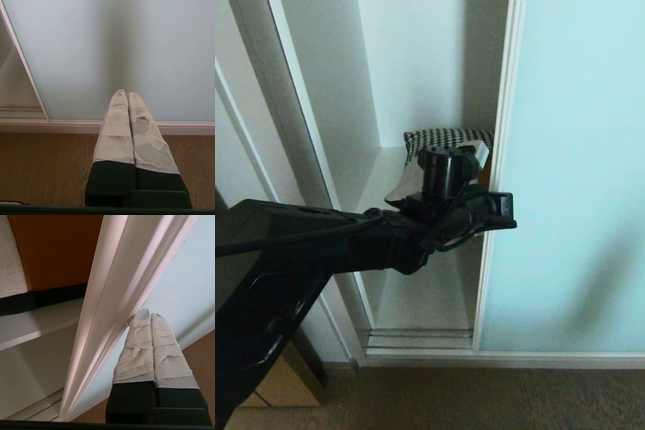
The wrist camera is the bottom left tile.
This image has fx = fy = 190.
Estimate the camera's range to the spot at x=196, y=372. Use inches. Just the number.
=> 40.8
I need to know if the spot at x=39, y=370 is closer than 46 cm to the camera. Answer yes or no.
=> No.
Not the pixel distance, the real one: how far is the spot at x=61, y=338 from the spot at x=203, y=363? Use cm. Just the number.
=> 81.3
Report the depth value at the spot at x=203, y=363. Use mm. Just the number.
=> 1086
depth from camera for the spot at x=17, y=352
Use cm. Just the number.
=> 78.4
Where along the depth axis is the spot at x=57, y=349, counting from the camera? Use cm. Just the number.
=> 82.8
